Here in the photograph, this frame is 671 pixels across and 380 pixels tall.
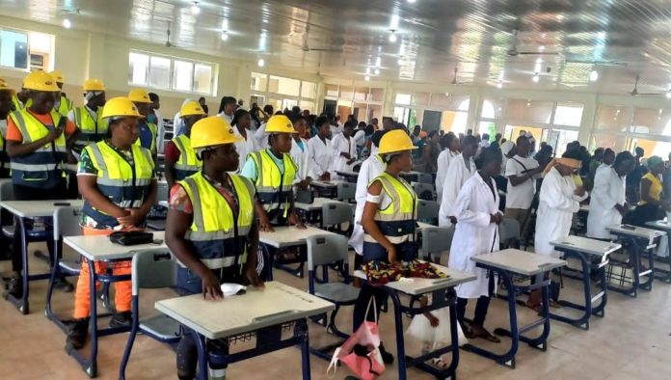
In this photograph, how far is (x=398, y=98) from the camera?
21719 millimetres

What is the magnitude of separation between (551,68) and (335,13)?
597cm

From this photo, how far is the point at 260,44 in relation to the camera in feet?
44.4

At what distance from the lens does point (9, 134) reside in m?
3.97

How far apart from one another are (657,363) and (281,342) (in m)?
3.69

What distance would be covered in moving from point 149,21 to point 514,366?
1057 cm

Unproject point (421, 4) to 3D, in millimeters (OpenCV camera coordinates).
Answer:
(1159, -2493, 7215)

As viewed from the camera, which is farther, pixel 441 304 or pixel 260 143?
pixel 260 143

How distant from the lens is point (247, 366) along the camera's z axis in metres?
3.47

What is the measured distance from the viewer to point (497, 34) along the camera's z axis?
337 inches

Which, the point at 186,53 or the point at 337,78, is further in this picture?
the point at 337,78

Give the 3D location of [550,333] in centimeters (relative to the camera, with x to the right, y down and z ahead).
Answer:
(196, 130, 489)

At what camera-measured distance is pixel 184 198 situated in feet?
7.91

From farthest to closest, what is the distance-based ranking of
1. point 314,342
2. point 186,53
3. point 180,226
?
1. point 186,53
2. point 314,342
3. point 180,226

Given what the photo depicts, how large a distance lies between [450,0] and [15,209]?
5.49 m

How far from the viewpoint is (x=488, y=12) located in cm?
719

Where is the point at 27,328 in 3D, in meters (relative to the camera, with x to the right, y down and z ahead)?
(-2.08, 0.93, 3.62)

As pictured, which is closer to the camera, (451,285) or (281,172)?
(451,285)

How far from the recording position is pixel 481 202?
4.17m

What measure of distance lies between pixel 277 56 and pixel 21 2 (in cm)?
689

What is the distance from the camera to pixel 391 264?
130 inches

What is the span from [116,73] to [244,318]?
15670mm

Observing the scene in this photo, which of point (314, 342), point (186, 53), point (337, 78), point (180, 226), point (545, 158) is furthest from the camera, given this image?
point (337, 78)
